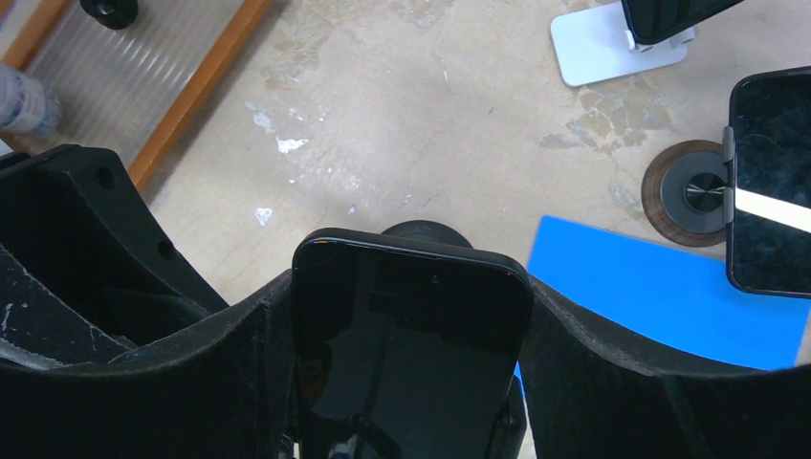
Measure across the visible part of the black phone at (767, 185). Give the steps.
Actual span ≈ 14.7 cm
Edges: (767, 74), (767, 293)
Span in pixels = 293 - 74 = 219 px
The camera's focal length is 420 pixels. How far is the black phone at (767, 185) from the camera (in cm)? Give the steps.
Depth = focal length · actual span / span in pixels = 420 · 14.7 / 219 = 28.2 cm
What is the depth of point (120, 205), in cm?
14.4
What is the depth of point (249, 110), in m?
0.395
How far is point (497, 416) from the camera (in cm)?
13.4
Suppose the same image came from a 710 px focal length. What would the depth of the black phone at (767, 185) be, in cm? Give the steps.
Depth = focal length · actual span / span in pixels = 710 · 14.7 / 219 = 47.7 cm
